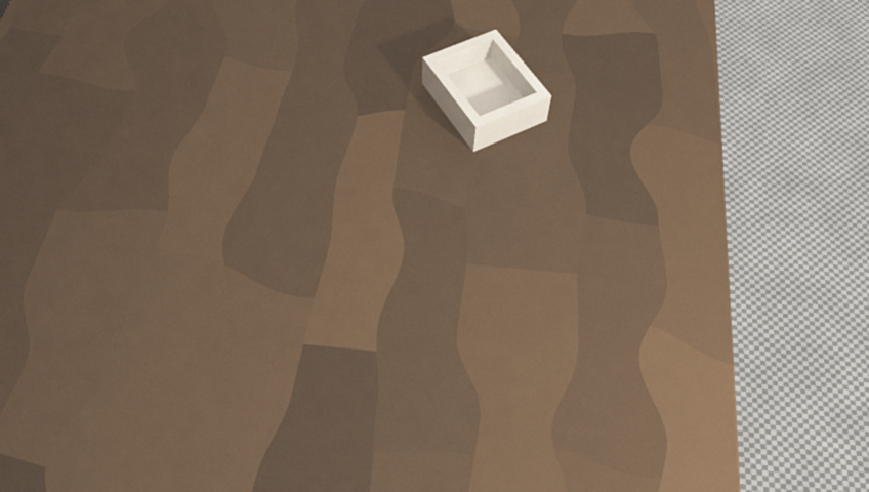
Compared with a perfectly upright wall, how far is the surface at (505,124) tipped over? 0°
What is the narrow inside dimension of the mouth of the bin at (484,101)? 50 millimetres
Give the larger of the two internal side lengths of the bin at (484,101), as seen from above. 63 millimetres
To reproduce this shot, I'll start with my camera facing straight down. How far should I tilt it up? 34°
